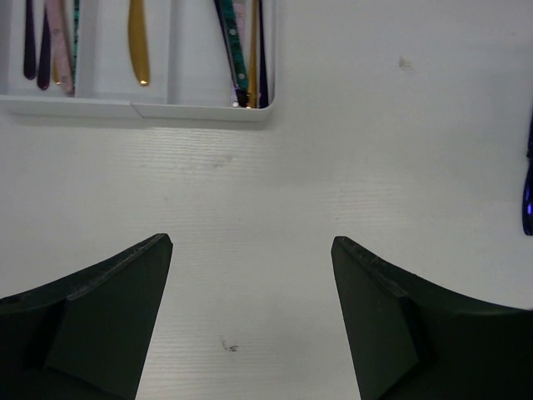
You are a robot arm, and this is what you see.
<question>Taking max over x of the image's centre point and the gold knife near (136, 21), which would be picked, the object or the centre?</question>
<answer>the centre</answer>
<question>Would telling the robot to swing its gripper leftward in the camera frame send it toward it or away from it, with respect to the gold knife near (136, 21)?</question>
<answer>toward it</answer>
